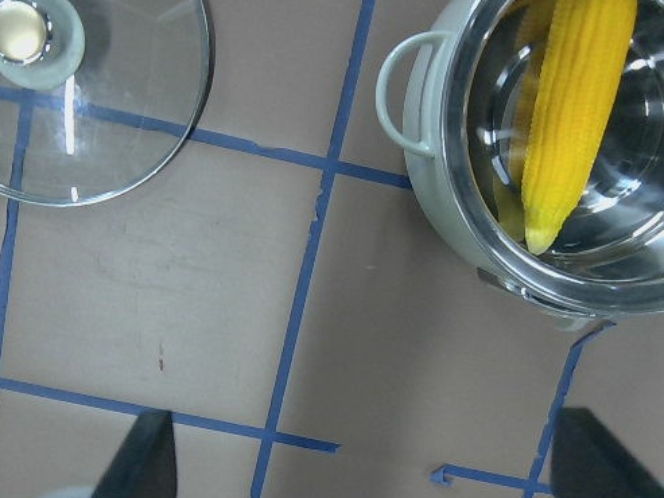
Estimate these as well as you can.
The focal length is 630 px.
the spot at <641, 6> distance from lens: 44.1 cm
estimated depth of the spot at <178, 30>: 47.8 cm
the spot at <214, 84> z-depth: 48.6 cm
